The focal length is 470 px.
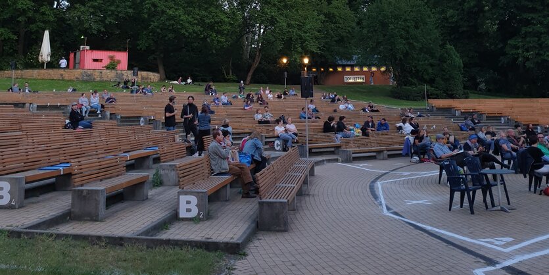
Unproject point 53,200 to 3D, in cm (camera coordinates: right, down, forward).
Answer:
(-425, 121, 912)

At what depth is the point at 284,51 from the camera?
2194 inches

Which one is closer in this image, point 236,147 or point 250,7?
point 236,147

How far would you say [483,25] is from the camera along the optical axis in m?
51.7

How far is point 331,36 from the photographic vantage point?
60.6 metres

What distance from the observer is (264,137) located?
21.0 m

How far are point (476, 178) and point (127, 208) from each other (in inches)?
293

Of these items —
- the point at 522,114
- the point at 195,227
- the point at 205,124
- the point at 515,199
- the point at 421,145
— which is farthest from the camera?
the point at 522,114

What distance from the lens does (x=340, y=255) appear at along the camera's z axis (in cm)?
679

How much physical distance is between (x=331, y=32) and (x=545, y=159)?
49.4 meters

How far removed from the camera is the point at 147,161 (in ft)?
44.9

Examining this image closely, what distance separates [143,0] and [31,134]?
39413 millimetres

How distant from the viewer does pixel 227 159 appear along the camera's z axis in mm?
11016

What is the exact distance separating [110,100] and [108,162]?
17.0m

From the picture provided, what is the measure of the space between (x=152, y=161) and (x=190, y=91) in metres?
25.4

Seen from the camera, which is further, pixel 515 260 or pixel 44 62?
pixel 44 62

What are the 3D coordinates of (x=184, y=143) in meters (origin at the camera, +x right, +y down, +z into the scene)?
(-2.67, 0.19, 14.05)

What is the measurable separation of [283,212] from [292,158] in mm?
5653

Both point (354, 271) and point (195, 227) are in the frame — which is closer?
point (354, 271)

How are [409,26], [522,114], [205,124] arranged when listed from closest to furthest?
[205,124]
[522,114]
[409,26]

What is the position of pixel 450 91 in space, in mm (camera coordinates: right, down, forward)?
(17573, -4623, 47250)

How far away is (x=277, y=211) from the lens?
26.8 feet

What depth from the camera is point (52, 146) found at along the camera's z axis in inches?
418
